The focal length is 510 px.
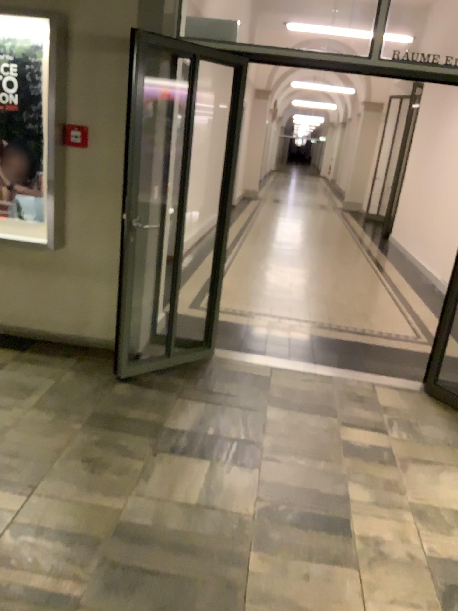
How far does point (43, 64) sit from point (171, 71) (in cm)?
82

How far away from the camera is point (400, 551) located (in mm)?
2238

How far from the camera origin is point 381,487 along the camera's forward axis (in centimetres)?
265

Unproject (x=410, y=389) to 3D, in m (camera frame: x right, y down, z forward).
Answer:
(1.34, 0.66, 3.78)

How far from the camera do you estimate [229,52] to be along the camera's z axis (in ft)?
10.4

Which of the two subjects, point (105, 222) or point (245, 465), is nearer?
point (245, 465)

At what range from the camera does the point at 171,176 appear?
3748mm

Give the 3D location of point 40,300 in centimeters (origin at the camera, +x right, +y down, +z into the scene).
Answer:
(-140, 1, 381)

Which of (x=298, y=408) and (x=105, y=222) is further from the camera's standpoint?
(x=105, y=222)

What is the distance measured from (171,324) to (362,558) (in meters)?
2.00

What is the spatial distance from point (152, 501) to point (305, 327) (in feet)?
8.92

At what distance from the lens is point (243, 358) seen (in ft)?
13.0

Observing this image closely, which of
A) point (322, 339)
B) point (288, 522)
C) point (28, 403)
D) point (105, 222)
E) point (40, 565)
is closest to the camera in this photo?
point (40, 565)

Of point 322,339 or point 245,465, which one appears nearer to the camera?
point 245,465

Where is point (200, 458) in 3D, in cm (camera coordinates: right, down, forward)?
(-15, 84, 270)

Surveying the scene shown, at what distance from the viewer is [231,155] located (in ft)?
11.5

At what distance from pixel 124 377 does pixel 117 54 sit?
2.07 metres

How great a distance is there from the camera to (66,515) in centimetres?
220

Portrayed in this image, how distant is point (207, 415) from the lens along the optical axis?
123 inches

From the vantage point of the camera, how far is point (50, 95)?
10.8ft

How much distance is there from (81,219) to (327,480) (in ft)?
7.62

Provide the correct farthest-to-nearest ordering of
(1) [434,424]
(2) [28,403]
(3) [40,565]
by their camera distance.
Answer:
(1) [434,424] → (2) [28,403] → (3) [40,565]

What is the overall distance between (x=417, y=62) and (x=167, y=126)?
1694mm
